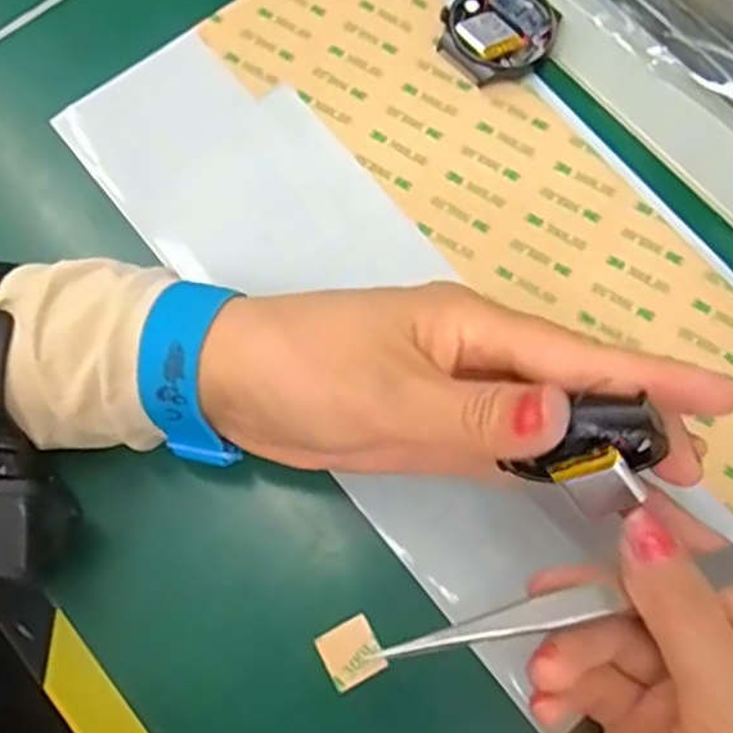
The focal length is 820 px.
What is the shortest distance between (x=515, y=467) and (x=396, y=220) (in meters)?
0.122

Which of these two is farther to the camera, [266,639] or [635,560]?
[266,639]

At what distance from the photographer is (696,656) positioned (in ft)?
0.690

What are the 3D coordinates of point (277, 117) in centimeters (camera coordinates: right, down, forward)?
(-3.7, -10.3, 33.5)

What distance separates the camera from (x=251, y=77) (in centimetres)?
33.9

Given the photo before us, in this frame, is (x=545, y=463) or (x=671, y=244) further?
(x=671, y=244)

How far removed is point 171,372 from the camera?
0.767ft

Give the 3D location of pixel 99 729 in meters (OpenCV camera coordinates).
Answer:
(-0.087, 0.118, 0.273)

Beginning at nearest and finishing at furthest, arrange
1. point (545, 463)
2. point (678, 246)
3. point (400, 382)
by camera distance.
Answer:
1. point (400, 382)
2. point (545, 463)
3. point (678, 246)

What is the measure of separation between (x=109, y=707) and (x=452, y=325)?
0.173 meters

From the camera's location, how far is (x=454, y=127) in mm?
333

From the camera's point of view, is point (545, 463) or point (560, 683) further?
point (545, 463)

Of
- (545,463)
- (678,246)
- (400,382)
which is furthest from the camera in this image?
(678,246)

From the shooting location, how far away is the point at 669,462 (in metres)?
0.232

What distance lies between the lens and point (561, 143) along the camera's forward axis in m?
0.331

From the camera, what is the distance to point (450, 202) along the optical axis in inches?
12.80

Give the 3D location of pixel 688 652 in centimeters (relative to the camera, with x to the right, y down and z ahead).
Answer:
(8.2, 7.3, 21.1)

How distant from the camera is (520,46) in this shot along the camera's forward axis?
0.334m

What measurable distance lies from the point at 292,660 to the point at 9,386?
0.177 meters

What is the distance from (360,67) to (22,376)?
0.621 feet

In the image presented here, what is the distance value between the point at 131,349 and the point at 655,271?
0.199 metres

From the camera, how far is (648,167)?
1.168ft

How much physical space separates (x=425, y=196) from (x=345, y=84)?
0.061 meters
